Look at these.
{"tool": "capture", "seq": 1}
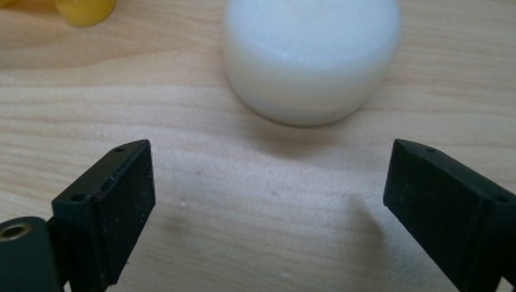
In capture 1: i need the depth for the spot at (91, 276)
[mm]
approximately 63 mm
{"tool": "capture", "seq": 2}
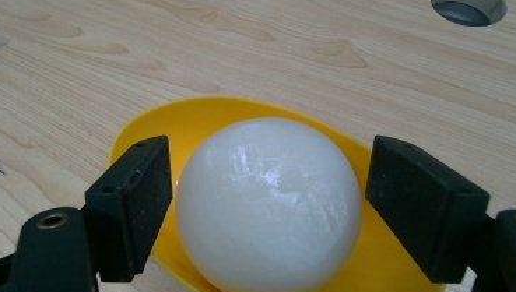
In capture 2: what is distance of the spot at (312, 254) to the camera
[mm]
approximately 92 mm
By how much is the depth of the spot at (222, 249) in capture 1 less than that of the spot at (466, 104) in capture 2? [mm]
85 mm
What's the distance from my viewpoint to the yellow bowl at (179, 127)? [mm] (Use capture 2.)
approximately 133 mm
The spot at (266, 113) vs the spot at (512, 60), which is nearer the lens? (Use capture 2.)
the spot at (266, 113)
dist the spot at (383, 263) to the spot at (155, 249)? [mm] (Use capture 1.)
approximately 78 mm
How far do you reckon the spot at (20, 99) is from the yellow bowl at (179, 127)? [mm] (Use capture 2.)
approximately 158 mm
